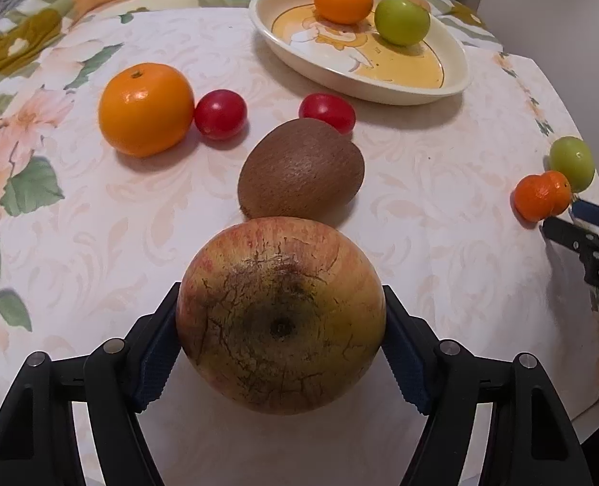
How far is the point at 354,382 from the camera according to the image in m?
0.09

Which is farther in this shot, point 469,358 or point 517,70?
point 517,70

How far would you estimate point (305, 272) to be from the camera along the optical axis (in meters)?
0.08

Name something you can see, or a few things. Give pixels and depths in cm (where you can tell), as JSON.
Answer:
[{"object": "cream oval plate", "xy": [453, 81]}, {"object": "small green apple", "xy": [401, 20], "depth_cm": 18.8}, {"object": "orange", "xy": [145, 109], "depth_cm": 12.1}, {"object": "kiwi", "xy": [302, 170], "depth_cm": 12.3}, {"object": "large red-yellow apple", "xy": [281, 316], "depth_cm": 8.0}]

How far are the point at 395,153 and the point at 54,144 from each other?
242 millimetres

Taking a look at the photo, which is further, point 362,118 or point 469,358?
point 362,118

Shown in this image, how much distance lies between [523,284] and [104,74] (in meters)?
0.36

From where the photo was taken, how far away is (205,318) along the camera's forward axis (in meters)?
0.08

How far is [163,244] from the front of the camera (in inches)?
5.50

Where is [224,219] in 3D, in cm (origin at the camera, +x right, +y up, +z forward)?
(-3.9, 1.2, 14.9)

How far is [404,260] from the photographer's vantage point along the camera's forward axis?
0.15m

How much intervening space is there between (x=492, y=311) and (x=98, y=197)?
24.6 centimetres

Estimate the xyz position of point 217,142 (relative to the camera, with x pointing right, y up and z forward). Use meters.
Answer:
(-0.049, 0.060, 0.165)

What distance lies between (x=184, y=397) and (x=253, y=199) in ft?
0.32

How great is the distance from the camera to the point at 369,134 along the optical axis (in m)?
0.18

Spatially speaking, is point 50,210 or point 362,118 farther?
point 362,118

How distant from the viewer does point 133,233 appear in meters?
0.14

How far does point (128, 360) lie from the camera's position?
0.222ft
